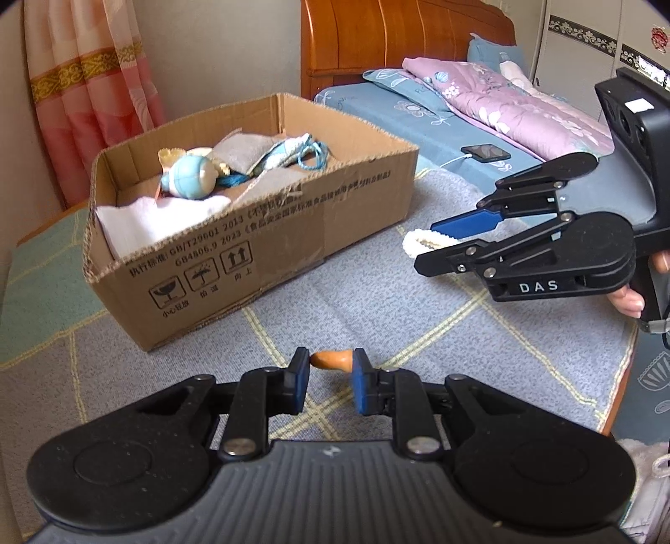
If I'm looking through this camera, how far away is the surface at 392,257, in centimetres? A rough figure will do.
26 centimetres

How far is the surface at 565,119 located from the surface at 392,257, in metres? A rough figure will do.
1.03 metres

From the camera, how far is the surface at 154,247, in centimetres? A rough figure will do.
15 centimetres

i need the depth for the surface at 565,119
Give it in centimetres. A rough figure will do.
73 centimetres

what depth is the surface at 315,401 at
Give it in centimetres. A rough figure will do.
18 centimetres

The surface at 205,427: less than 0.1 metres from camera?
yep

